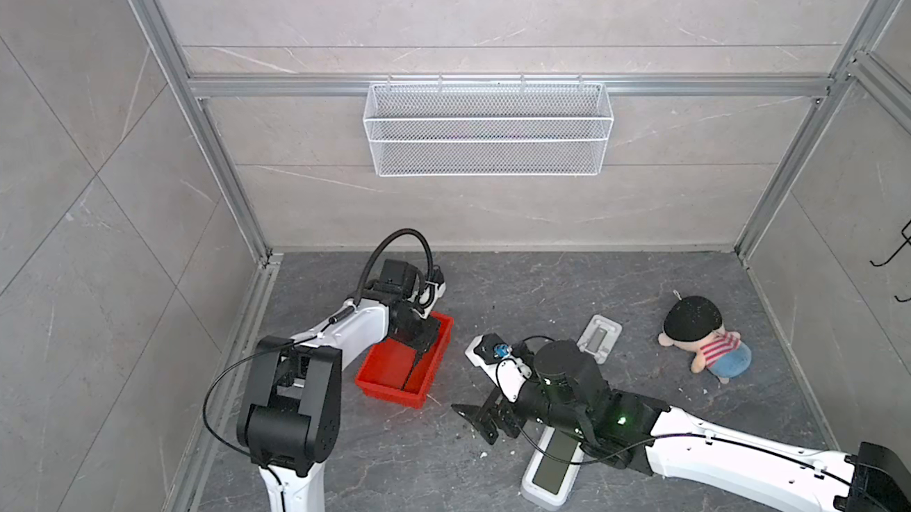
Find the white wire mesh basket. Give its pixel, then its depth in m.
(406, 137), 0.959 m
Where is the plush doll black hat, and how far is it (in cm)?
(692, 316), 100.0 cm
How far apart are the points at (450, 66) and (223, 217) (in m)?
0.599
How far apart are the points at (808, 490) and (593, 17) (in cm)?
77.0
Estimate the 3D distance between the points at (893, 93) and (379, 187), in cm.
95.0
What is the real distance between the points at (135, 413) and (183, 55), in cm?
62.4
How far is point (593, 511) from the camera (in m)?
0.847
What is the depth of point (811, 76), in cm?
94.3
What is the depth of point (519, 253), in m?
1.234
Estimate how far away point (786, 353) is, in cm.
111.2
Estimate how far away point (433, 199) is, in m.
1.165
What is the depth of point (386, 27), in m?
0.874
